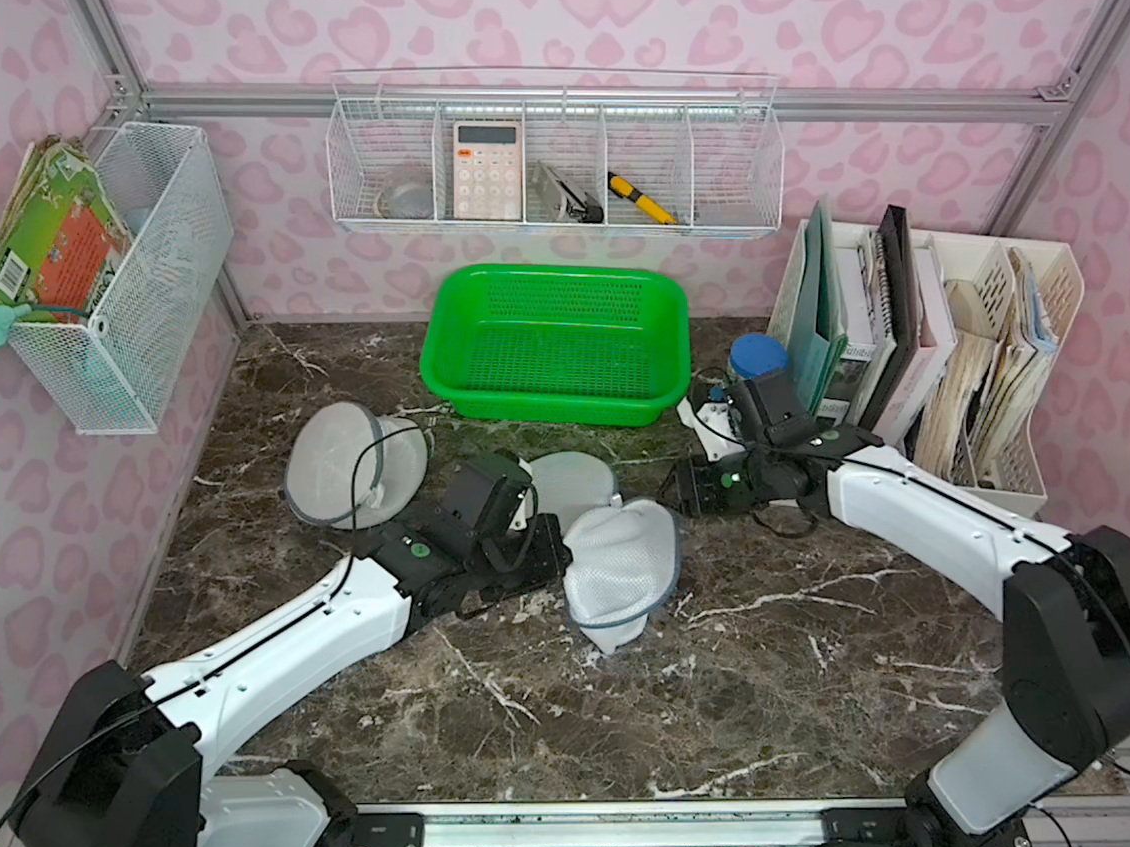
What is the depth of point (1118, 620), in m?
0.495
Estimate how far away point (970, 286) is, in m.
0.985
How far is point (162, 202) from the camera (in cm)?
81.3
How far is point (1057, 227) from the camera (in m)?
1.032
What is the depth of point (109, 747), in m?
0.466
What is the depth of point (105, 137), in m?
0.883
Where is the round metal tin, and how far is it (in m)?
(406, 200), 0.947 m
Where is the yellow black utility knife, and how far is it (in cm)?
(614, 182), 100.6 cm
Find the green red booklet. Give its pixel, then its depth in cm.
(61, 232), 74.8 cm
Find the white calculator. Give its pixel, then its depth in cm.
(486, 153), 96.0 cm
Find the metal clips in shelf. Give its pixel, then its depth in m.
(585, 207), 0.933 m
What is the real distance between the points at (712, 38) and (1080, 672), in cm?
77.9
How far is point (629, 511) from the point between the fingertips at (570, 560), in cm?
12.6
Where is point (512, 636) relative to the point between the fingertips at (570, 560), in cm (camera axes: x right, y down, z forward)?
-6.8, 10.8, 7.1
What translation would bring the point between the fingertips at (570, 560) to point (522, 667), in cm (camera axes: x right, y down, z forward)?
-5.5, 13.7, 4.9
